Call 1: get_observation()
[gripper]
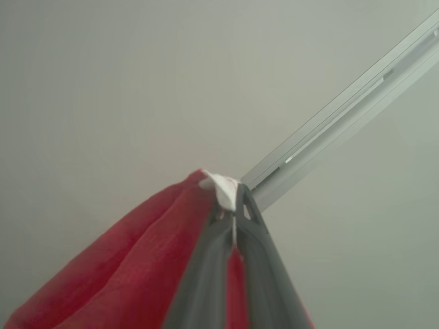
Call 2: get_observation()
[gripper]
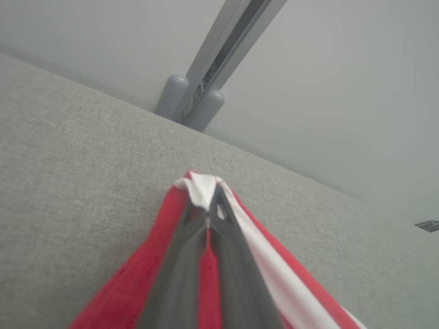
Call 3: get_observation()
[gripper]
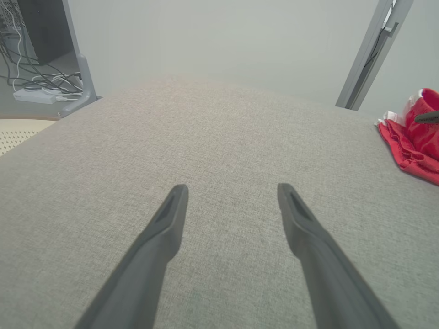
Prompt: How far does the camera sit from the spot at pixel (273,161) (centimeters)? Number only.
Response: 25.0

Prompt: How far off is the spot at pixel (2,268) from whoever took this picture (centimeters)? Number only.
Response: 16.4

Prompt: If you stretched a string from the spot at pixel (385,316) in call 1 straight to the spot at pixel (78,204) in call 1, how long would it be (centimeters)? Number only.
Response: 61.3

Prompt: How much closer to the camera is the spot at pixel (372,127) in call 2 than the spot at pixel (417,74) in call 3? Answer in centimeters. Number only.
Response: 8.6

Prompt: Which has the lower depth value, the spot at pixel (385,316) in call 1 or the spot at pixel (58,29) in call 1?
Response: spot at pixel (58,29) in call 1

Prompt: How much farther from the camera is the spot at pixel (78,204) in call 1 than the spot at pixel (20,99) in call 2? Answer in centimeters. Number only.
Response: 15.5

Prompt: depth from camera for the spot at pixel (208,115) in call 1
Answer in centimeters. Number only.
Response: 28.8

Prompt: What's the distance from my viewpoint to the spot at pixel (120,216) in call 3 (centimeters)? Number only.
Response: 19.3

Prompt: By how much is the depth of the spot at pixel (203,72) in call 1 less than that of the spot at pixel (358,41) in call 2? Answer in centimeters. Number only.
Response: 4.3

